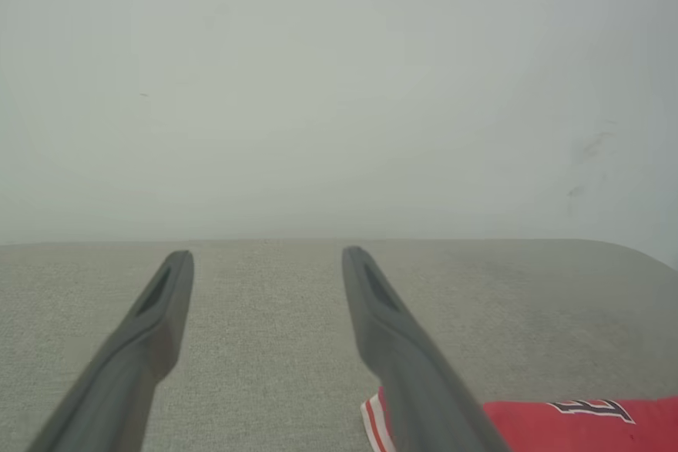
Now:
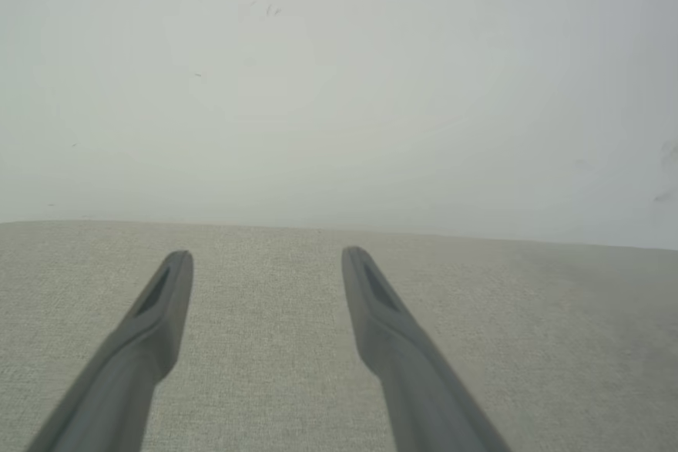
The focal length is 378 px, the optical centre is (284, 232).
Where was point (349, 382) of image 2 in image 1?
[289, 385]
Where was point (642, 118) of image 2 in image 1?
[553, 122]
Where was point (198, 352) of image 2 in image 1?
hidden
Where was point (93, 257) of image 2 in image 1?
[40, 282]
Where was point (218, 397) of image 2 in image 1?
[167, 410]
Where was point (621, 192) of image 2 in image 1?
[539, 189]
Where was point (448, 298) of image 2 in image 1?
hidden
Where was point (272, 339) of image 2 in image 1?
[218, 350]
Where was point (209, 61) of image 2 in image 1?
[150, 80]
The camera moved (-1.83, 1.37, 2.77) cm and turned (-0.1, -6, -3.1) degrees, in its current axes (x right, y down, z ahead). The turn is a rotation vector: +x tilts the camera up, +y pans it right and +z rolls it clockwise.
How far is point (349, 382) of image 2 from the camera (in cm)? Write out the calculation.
In image 1: (289, 385)
Lens distortion: small
With the camera's turn undone = (289, 385) rotated by (0.1, 6, 3.1) degrees = (320, 386)
Disparity in x = 320 - 349 = -29 px
Pixels from centre = 320 - 284 = 36 px
Depth = (focal length * move right - pixels from centre * move ahead) / disparity = (378 * (-1.83) - 36 * 2.77) / (-29) = (-691.74 - 99.72) / (-29) = -791.46 / (-29) = 27.3 cm
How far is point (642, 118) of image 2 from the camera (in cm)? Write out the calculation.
In image 1: (553, 122)
Lens distortion: too large to triangulate
Estimated depth ≈ 60.7 cm
